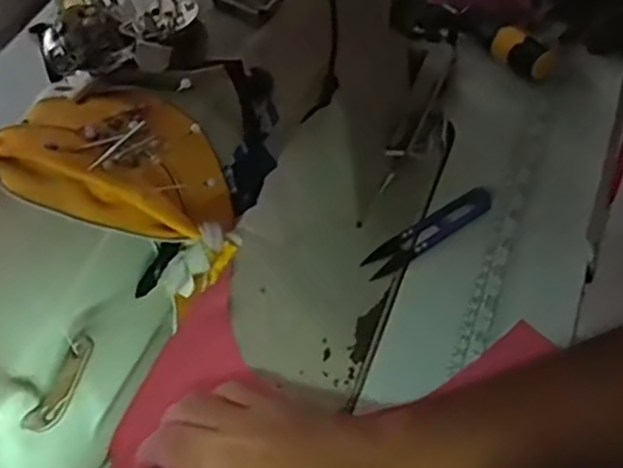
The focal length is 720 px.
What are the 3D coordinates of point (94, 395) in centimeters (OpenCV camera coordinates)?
(-7.5, 5.6, 25.2)

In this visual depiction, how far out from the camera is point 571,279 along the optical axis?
466mm

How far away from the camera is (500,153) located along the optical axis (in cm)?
53.2

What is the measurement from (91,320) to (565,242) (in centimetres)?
33.3

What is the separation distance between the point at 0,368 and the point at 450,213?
0.345 meters

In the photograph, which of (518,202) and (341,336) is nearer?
(341,336)

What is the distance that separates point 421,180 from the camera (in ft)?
1.755

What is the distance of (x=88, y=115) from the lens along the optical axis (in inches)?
11.07

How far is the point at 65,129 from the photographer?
0.908 feet

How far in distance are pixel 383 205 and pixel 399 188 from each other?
0.075 ft

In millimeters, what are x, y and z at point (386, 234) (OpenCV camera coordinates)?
(53, 0, 508)

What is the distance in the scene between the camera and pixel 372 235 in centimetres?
50.8

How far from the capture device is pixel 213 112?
11.67 inches

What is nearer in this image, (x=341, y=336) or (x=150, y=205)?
(x=150, y=205)

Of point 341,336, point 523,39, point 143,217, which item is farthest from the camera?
point 523,39

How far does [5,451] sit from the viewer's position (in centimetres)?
21.9

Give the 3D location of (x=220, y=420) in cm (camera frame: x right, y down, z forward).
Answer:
(-4.7, 9.5, 37.1)

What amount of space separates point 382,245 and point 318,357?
9.7cm

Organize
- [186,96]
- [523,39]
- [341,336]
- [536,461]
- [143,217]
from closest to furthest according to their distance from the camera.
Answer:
1. [143,217]
2. [186,96]
3. [536,461]
4. [341,336]
5. [523,39]

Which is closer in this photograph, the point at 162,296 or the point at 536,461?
the point at 162,296

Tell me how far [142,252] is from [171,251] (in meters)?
0.011

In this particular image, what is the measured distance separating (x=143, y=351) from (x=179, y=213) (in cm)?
5.4

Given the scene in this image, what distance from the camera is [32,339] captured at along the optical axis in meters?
0.232
